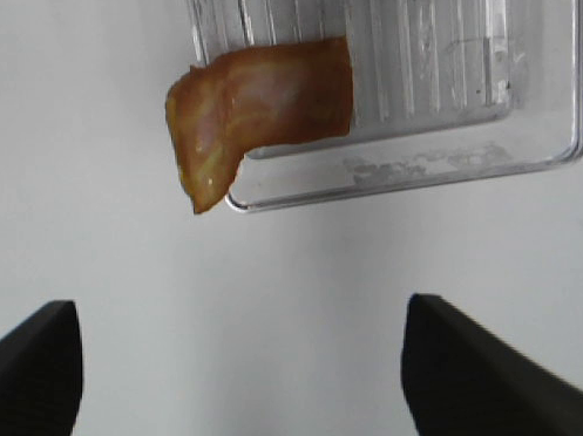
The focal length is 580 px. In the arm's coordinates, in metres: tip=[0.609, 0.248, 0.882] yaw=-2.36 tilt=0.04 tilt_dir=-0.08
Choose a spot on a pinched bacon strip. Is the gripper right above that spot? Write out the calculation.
Pinched bacon strip: at (269, 95)
Spot straight below the gripper: (243, 172)
Gap right in the picture ≈ 0.010 m
Gap up in the picture ≈ 0.025 m
Picture right, in the arm's axes = (cos(yaw), sin(yaw)) = (cos(-2.36), sin(-2.36)) = (-0.710, -0.704)
Picture up, in the arm's axes = (-sin(yaw), cos(yaw)) = (0.704, -0.710)
Move = gap right × picture right + gap up × picture up = 0.010 × (-0.710, -0.704) + 0.025 × (0.704, -0.710) = (0.011, -0.025) m
Target = tip + move = (0.609, 0.248) + (0.011, -0.025) = (0.620, 0.223) m
Length of the move = √(0.011² + (-0.025)²) = 0.027 m
Lined up (within 0.02 m)? 0.027 ≥ 0.02, so no
